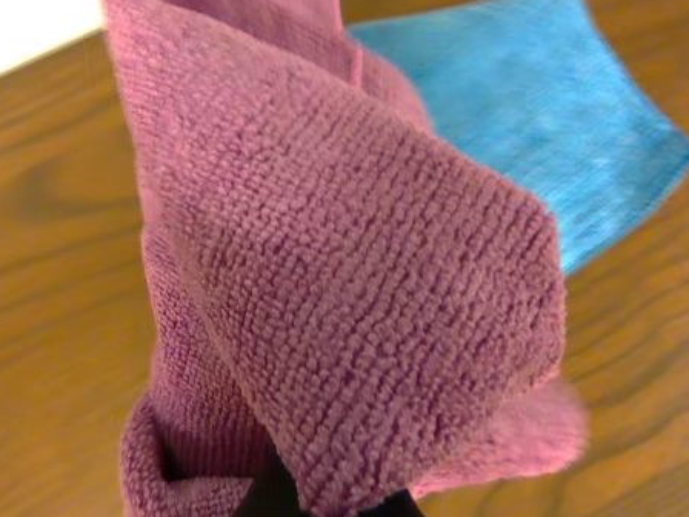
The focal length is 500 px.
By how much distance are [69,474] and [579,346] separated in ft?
0.873

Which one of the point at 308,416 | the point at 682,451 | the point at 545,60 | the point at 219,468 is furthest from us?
the point at 545,60

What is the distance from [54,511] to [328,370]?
248mm

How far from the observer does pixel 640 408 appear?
0.814 feet

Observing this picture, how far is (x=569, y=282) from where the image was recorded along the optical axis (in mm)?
260

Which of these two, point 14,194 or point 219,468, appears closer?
point 219,468

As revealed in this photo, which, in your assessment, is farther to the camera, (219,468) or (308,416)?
(219,468)

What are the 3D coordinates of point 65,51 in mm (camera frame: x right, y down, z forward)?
(-166, -123, 289)

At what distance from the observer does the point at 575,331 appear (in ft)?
0.837

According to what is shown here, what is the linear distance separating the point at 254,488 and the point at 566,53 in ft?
0.926

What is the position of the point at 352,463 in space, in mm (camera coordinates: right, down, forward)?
(1, 29, 70)

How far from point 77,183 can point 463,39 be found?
0.227 meters

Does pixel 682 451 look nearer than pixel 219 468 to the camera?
No

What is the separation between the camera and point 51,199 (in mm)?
273

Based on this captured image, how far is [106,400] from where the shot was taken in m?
0.252

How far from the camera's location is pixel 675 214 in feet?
0.869

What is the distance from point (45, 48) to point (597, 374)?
357 millimetres

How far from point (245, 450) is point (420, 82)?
0.705 feet

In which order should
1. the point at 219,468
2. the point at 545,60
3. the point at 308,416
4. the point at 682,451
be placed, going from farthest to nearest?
the point at 545,60 > the point at 682,451 > the point at 219,468 > the point at 308,416

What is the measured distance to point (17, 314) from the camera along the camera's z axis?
0.261 meters

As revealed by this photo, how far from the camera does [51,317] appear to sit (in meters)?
0.261

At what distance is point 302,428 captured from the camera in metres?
0.071

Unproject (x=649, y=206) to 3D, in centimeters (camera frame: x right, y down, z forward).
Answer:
(15.6, -2.6, 26.0)
